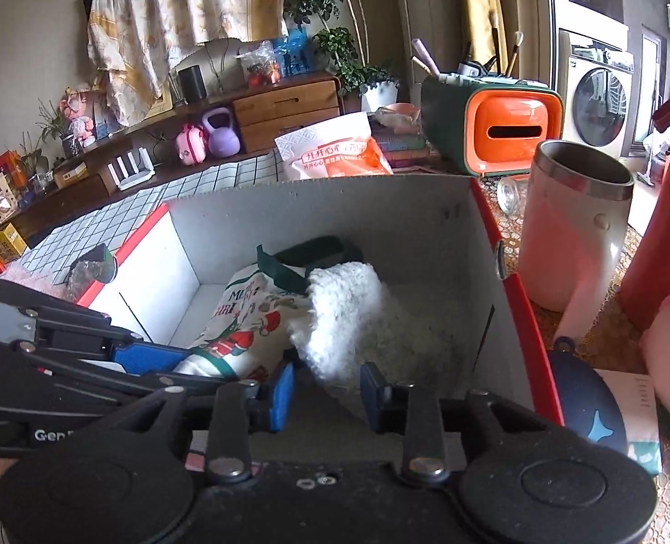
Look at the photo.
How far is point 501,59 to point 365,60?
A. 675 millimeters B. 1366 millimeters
A
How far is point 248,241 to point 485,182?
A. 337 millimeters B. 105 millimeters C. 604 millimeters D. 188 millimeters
A
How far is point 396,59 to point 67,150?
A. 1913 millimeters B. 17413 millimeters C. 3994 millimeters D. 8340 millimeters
A
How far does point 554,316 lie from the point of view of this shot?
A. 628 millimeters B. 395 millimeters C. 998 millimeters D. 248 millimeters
D
